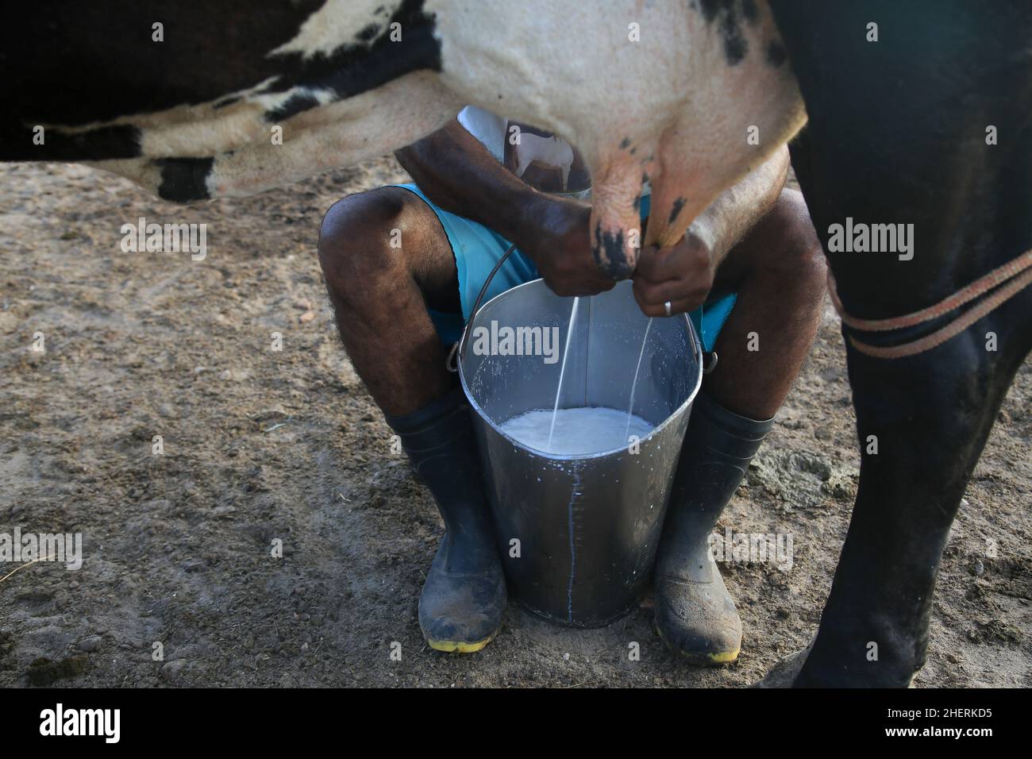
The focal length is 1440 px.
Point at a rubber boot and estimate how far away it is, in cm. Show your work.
Location: (691, 529)
Edge pixels: (690, 661), (716, 402)
Apparent span = sqrt((716 - 690)^2 + (661 - 402)^2) = 260 px
Physical span ≈ 31.1 cm
Depth = focal length * physical span / apparent span = 1440 * 31.1 / 260 = 172.2 cm
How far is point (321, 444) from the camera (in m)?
1.981
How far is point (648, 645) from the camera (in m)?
1.697
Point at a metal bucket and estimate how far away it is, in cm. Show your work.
Location: (591, 494)
Edge pixels: (576, 624), (582, 298)
Apparent span = sqrt((582 - 576)^2 + (624 - 298)^2) = 326 px
Physical span ≈ 37.9 cm
Depth = focal length * physical span / apparent span = 1440 * 37.9 / 326 = 167.4 cm
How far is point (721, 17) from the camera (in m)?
1.268
